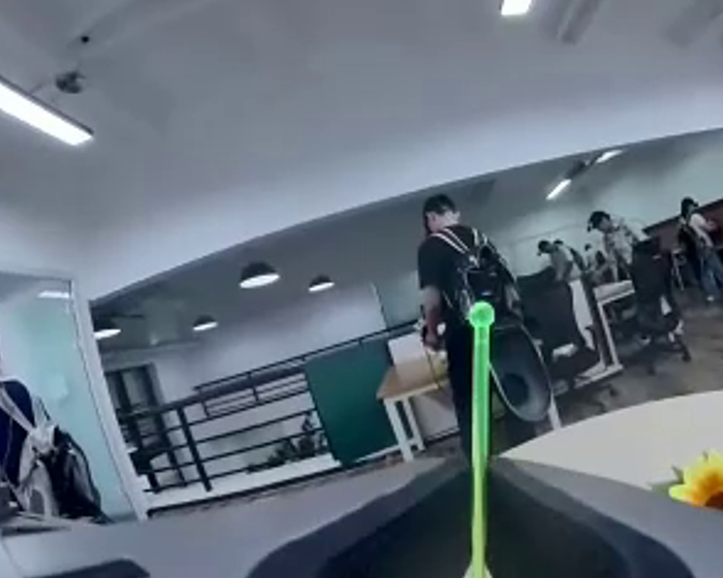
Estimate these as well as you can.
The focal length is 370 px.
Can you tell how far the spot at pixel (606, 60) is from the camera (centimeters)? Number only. 278.5
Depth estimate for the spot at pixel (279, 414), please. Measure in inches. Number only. 153.7
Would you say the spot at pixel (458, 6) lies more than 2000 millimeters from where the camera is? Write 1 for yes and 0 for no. 1
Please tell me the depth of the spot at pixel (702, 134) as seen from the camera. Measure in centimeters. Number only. 264.9
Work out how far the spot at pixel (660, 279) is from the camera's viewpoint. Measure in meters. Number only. 2.239
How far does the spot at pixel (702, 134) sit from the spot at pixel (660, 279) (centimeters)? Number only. 210.0
